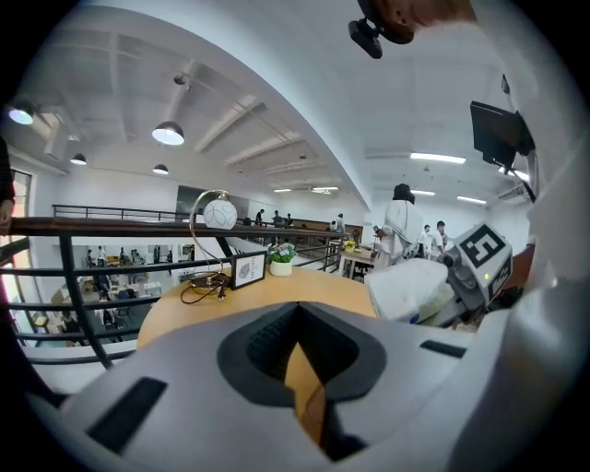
<question>Estimate the camera's range to the spot at [175, 194]. Answer in m. Number only.</question>
<answer>4.31</answer>
<question>Which of the two, the spot at [283, 141] or the spot at [264, 255], is further from the camera?</question>
<answer>spot at [283, 141]</answer>
<question>what is distance between the spot at [283, 141] and the spot at [175, 194]
Answer in m. Number only.</question>
<answer>4.52</answer>
<question>What's the depth of the spot at [319, 206] in this frame? Answer in m. Number only.</question>
<answer>6.16</answer>
<question>distance from the spot at [264, 255] to the spot at [344, 248]? Answer in m. Number only.</question>
<answer>1.57</answer>
<question>Quick one: depth of the spot at [344, 248]? Answer in m. Number only.</question>
<answer>1.98</answer>
<question>Where along the depth axis is the spot at [349, 157], counting from the camera? Answer in m. Number only.</question>
<answer>2.49</answer>
